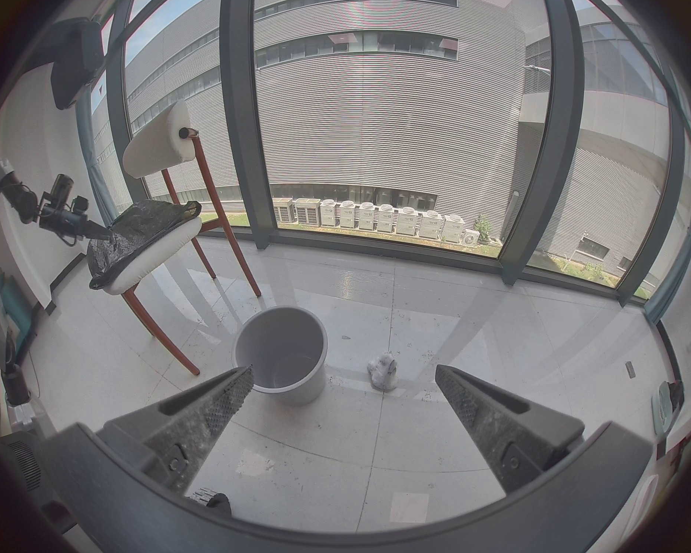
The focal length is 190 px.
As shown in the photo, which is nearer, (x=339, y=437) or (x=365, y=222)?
(x=339, y=437)

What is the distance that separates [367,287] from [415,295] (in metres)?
0.221

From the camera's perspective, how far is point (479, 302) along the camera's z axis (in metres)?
0.785

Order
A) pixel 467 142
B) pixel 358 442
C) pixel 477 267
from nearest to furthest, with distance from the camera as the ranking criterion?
1. pixel 358 442
2. pixel 467 142
3. pixel 477 267

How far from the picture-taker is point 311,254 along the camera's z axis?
41.44 inches

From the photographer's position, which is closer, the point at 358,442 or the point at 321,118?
the point at 358,442

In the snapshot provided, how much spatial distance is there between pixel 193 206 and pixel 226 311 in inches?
17.57

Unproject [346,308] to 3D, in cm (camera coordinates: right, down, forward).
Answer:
(0.3, 13.0, 78.2)

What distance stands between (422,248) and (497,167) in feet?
1.849

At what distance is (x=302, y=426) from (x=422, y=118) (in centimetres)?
120.9

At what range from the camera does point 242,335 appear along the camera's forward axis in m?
0.430

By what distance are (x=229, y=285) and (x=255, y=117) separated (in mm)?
879

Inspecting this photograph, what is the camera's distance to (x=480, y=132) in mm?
607

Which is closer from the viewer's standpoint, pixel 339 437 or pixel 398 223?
pixel 339 437

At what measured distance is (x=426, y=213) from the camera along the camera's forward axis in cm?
92.1

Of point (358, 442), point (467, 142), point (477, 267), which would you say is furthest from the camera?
point (477, 267)

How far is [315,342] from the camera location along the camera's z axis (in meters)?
0.514

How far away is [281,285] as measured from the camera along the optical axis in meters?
0.864

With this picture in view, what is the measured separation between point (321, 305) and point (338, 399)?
37.5cm

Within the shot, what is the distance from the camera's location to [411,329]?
0.707 meters

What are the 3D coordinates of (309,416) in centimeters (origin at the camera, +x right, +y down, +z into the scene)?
(-10.4, 40.4, 47.8)

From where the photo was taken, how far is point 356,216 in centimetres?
100.9

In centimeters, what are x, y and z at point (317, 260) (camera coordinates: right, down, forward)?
(-15.0, -8.4, 101.1)
